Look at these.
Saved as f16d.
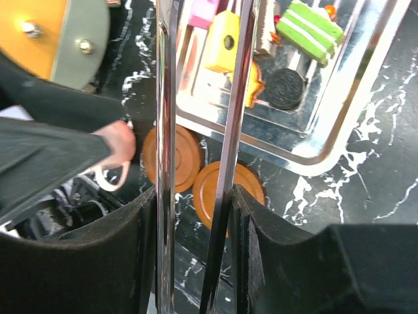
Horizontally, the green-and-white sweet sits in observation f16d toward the right.
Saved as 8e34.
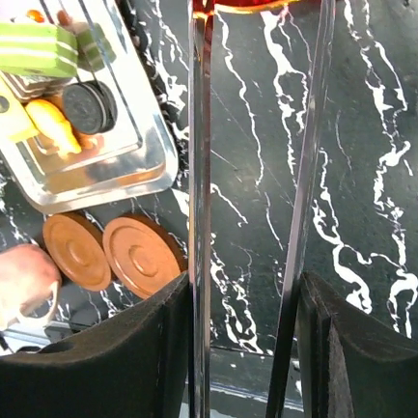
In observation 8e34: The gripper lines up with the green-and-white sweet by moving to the left.
